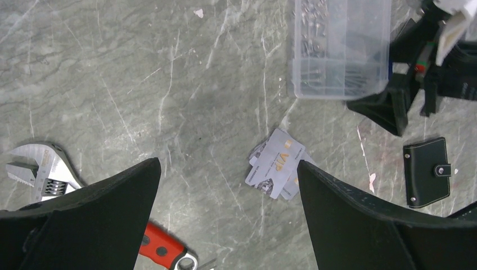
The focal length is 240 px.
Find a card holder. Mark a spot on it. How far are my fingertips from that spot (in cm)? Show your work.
Where the fingertips would meet: at (227, 165), depth ≈ 14.9 cm
Card holder: at (428, 172), depth ≈ 39.6 cm
Forward = object depth - fingertip depth = 39.6 - 14.9 = 24.7 cm
Right of the fingertips ≈ 32.0 cm
Down from the fingertips ≈ 4.3 cm
Total distance = √(forward² + right² + down²) = √(24.7² + 32.0² + 4.3²) = 40.7 cm
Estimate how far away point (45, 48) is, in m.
0.272
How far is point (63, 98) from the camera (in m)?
0.280
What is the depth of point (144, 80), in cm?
29.9
